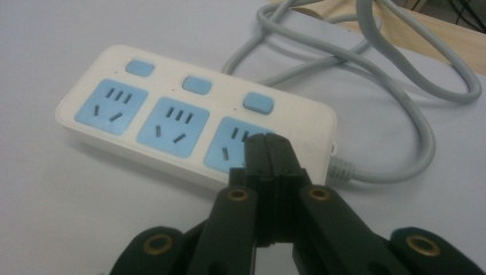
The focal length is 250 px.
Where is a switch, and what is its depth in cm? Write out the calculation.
Pixel: (256, 102)
Edges: (244, 98), (272, 107)
Size in the image = sqrt((272 - 244)^2 + (107 - 98)^2) = 29 px
Real size: about 1.9 cm
Depth = focal length * real size / size in the image = 250 * 1.9 / 29 = 16.4 cm
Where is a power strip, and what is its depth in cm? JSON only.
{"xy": [189, 123], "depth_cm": 14.9}
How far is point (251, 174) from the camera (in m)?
0.081
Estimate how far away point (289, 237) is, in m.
0.081
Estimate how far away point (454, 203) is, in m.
0.163
